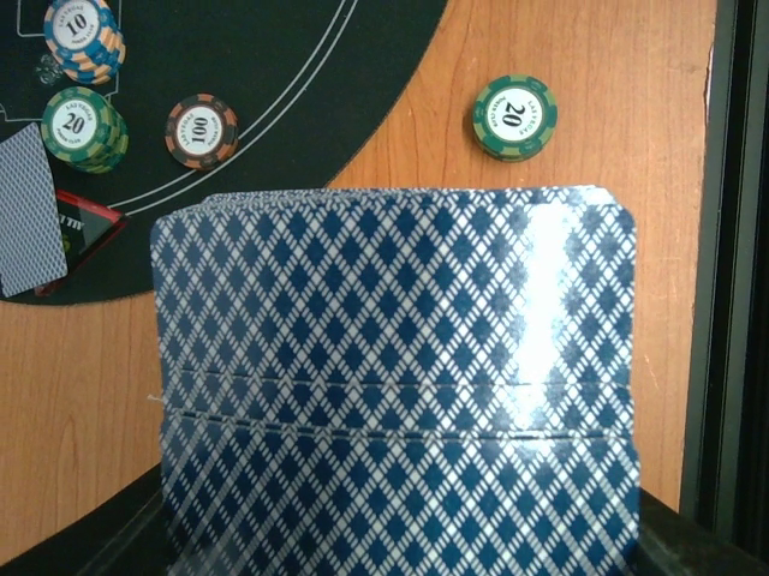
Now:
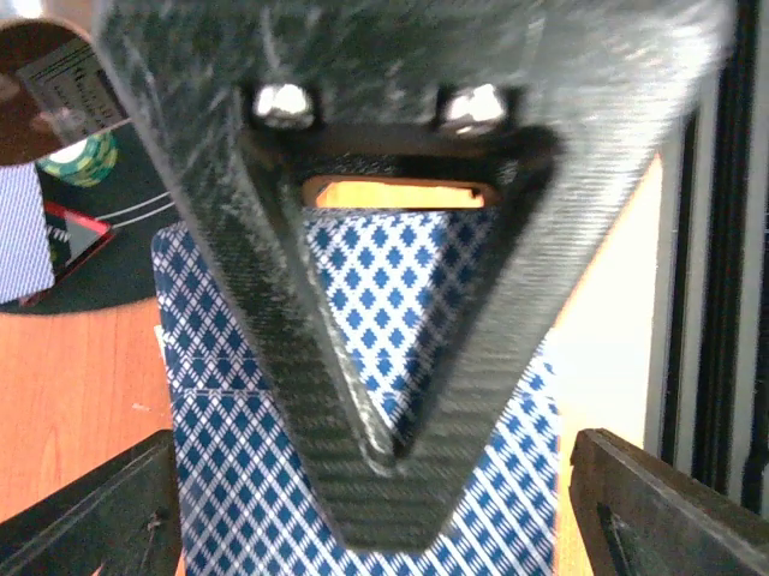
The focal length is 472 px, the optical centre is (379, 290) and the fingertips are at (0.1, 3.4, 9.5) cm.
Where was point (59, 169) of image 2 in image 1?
[70, 156]
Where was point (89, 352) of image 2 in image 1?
[104, 342]
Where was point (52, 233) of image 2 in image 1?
[64, 222]
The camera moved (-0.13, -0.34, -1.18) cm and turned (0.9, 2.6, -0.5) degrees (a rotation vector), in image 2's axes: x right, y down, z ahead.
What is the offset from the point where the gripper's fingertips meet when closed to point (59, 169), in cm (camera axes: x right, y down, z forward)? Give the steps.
In image 1: (70, 156)
Lens distortion: small
Without the rotation = (70, 156) rotated by (-0.9, -2.6, 0.5) degrees = (41, 157)
Disparity in x = 41 − 59 = -18 px
Pixels from centre = 41 − 379 = -338 px
Depth = (focal length × move right − pixels from centre × move ahead) ÷ disparity = (472 × (-0.13) − (-338) × (-1.18)) ÷ (-18) = (-61.36 − 398.84) ÷ (-18) = -460.2 ÷ (-18) = 25.6 cm
Right of the camera ≈ -17.6 cm
Down from the camera ≈ -6.6 cm
Offset = (right, down, depth) − fingertips = (-17.6, -6.6, 25.6) − (0.1, 3.4, 9.5) = (-17.7, -10.0, 16.1) cm
If I closed now, would that point be between the fingertips? no
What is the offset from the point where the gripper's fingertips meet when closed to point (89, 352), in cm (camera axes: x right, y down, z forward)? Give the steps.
In image 1: (104, 342)
Lens distortion: small
Without the rotation = (104, 342) rotated by (-0.9, -2.6, 0.5) degrees = (73, 349)
Disparity in x = 73 − 89 = -16 px
Pixels from centre = 73 − 379 = -306 px
Depth = (focal length × move right − pixels from centre × move ahead) ÷ disparity = (472 × (-0.13) − (-306) × (-1.18)) ÷ (-16) = (-61.36 − 361.08) ÷ (-16) = -422.44 ÷ (-16) = 26.4 cm
Right of the camera ≈ -16.5 cm
Down from the camera ≈ 3.5 cm
Offset = (right, down, depth) − fingertips = (-16.5, 3.5, 26.4) − (0.1, 3.4, 9.5) = (-16.6, 0.1, 16.9) cm
If I closed now, would that point be between the fingertips? no
